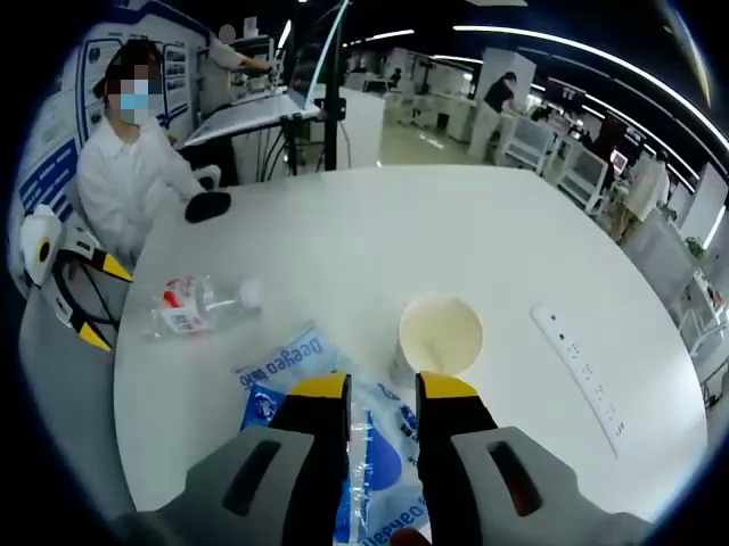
Out of the bottle at [199, 309] and the tissue pack at [376, 449], the one further from the camera is the bottle.
Out of the surface at [460, 146] and the surface at [358, 118], the one further from the camera is the surface at [460, 146].
Out of the surface at [337, 270] and the surface at [419, 321], the one further from the camera is the surface at [337, 270].
Out of the surface at [424, 158] and the surface at [358, 102], the one further from the camera is the surface at [424, 158].
Going straight from the tissue pack at [376, 449] to the bottle at [199, 309] covers 208 mm.
The surface at [253, 115] appears at a camera distance of 372 mm.
